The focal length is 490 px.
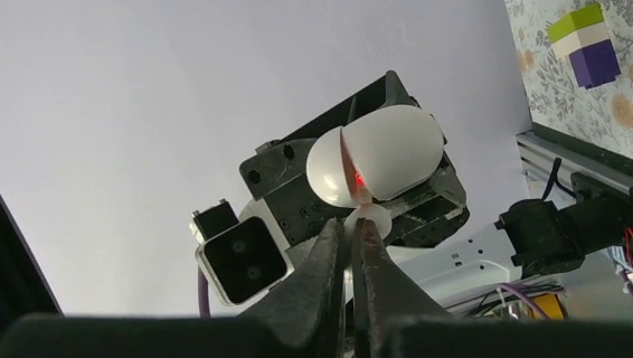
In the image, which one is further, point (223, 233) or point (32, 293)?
point (32, 293)

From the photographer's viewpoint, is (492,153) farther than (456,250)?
Yes

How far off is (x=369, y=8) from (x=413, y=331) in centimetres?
82.6

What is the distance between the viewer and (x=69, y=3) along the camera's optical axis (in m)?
0.803

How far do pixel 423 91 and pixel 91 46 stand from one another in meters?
0.565

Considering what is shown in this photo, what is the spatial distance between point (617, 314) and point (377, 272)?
736mm

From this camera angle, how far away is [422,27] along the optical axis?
80.6 cm

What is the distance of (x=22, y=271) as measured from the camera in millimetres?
2410

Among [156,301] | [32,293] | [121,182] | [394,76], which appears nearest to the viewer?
[394,76]

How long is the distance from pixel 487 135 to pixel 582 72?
1.224 feet

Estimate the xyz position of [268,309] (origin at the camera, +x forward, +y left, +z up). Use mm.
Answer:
(83, 8, -22)

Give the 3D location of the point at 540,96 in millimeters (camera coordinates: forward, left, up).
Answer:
(698, -337, 123)

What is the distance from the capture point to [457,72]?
827mm

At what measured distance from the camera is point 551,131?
72.0 centimetres

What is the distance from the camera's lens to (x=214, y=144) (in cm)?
86.8

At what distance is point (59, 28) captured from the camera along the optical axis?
81.4cm

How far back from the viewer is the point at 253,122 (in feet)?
2.808

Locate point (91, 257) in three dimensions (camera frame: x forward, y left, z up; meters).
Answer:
(0.930, 0.415, -0.145)

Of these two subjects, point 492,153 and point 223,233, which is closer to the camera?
point 223,233

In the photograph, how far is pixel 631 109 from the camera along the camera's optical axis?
47.6cm

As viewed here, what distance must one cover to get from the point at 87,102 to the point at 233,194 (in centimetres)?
29.0

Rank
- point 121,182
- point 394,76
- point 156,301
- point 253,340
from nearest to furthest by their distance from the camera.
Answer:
point 253,340 < point 394,76 < point 121,182 < point 156,301
